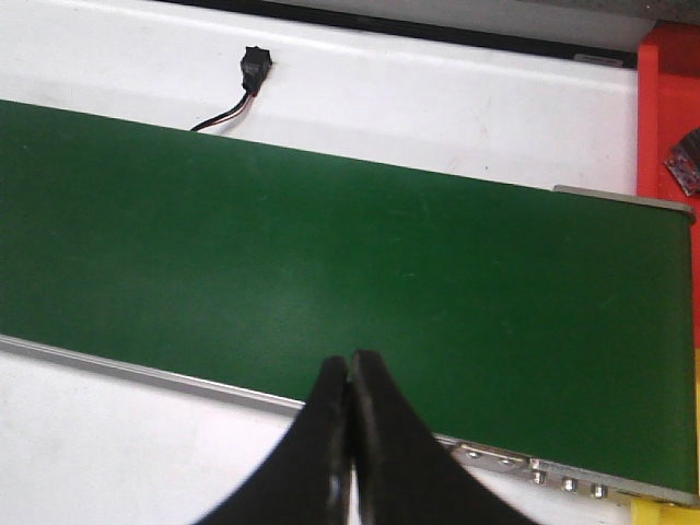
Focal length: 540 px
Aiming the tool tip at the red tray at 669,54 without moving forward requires 24cm to the right and 7cm up.
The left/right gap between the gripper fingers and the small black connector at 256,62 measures 8cm to the left.
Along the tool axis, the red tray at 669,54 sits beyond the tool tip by 35cm.
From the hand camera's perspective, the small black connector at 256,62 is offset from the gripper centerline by 6cm up.
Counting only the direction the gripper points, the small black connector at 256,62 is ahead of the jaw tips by 37cm.
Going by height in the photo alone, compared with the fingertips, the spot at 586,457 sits lower.
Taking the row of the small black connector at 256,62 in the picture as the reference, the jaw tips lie below it.
